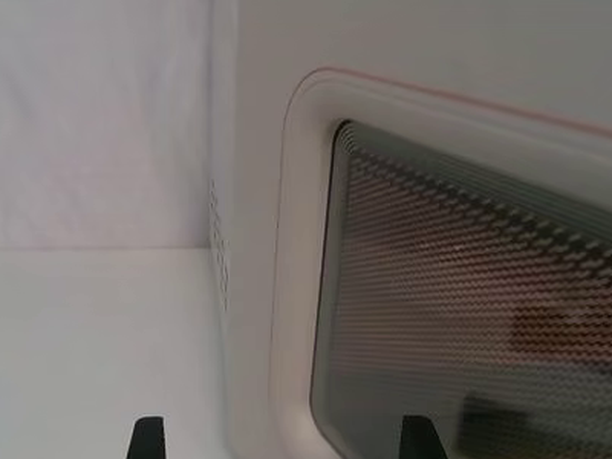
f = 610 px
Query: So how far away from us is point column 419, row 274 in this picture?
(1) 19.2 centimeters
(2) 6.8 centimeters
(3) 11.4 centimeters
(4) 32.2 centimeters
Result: 1
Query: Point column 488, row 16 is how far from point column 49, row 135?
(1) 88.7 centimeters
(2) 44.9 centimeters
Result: 2
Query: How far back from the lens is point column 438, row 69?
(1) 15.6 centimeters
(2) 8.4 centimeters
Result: 1
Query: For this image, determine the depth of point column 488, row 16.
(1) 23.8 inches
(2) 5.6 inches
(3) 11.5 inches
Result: 2
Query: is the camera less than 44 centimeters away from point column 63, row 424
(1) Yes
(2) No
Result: 1
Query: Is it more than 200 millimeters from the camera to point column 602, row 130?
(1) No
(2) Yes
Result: 1
